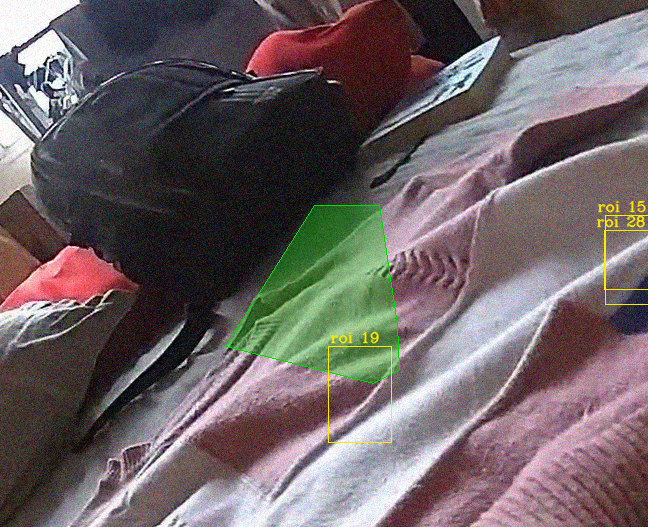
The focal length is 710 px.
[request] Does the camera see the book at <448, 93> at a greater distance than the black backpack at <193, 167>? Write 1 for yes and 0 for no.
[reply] 1
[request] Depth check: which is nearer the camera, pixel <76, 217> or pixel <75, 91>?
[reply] pixel <76, 217>
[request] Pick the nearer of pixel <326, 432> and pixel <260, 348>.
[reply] pixel <326, 432>
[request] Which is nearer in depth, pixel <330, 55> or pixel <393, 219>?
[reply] pixel <393, 219>
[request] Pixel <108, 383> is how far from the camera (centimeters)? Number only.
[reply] 80.7
